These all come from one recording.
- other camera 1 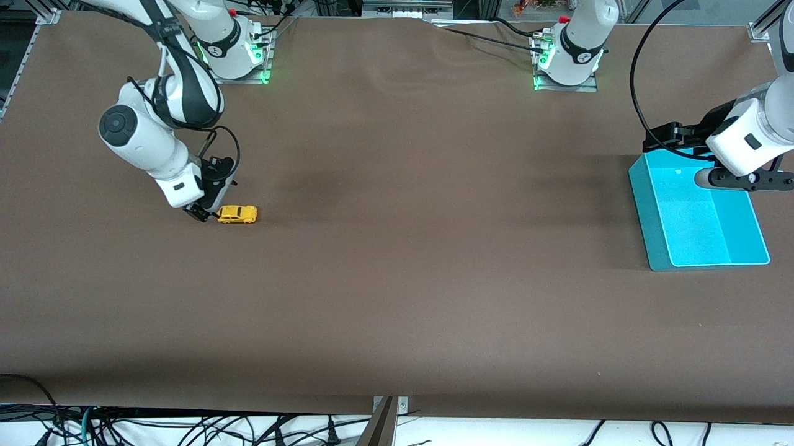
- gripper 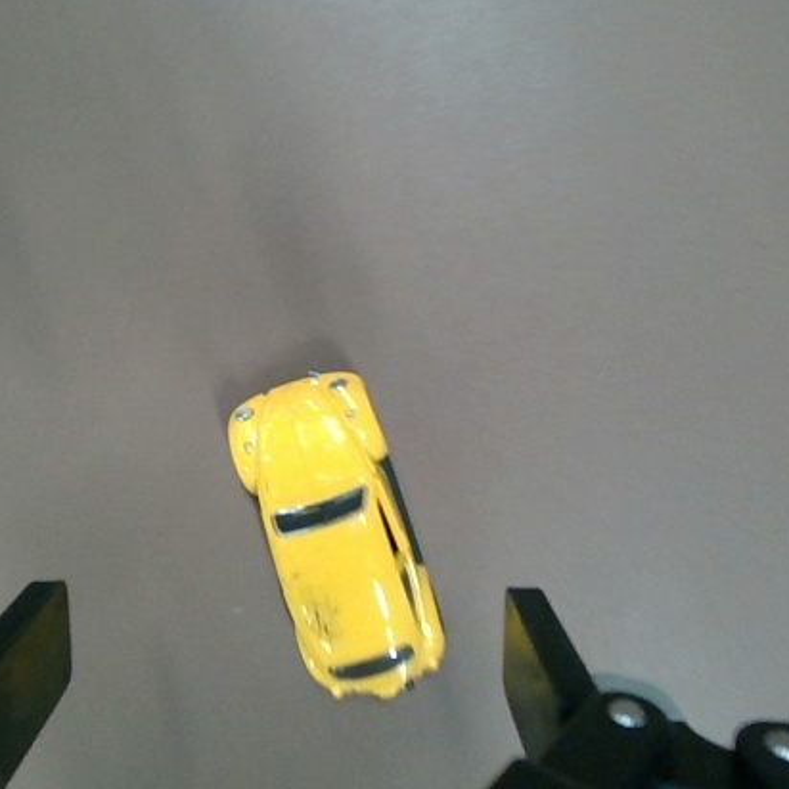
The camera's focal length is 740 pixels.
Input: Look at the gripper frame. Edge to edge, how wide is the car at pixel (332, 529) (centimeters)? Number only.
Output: 4.1
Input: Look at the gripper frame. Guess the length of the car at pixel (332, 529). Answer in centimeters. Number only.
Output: 9.9
